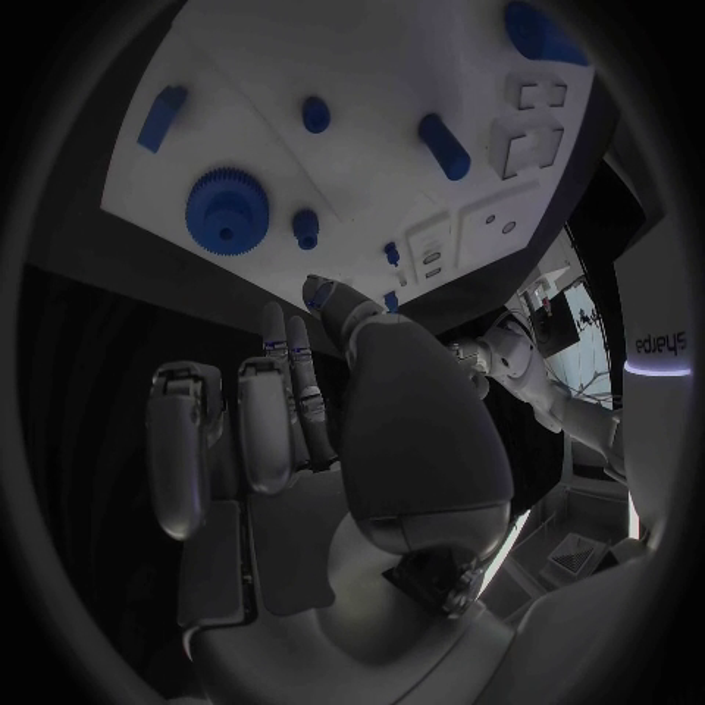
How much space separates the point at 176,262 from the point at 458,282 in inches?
16.94

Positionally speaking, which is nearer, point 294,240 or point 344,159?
point 344,159

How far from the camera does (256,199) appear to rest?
0.363 feet

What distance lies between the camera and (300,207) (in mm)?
140

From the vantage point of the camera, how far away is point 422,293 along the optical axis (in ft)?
1.130

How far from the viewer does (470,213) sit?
0.580ft

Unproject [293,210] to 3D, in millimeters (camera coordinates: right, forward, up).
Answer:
(-44, 141, 91)

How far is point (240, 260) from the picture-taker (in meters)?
0.166

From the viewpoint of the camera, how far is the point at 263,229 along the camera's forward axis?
0.133m

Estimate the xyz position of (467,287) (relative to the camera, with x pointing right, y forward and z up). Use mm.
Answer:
(257, 369, 111)

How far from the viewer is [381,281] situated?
27.7 cm

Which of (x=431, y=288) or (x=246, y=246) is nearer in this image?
(x=246, y=246)

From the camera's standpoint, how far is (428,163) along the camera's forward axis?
0.114 metres

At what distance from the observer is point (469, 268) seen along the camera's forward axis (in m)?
0.290

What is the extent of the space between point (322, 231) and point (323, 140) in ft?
0.266

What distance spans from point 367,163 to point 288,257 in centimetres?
10.8

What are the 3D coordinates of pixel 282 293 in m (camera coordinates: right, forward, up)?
(-0.081, 0.234, 0.059)

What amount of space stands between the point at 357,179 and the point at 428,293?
0.276m

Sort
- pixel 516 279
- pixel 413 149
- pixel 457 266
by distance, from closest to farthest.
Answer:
pixel 413 149 → pixel 457 266 → pixel 516 279

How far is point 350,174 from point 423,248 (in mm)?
138

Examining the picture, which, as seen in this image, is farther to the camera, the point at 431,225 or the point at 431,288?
the point at 431,288

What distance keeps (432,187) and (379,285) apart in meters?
0.150

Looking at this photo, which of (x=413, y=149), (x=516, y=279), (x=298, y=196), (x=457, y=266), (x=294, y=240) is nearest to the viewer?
(x=413, y=149)
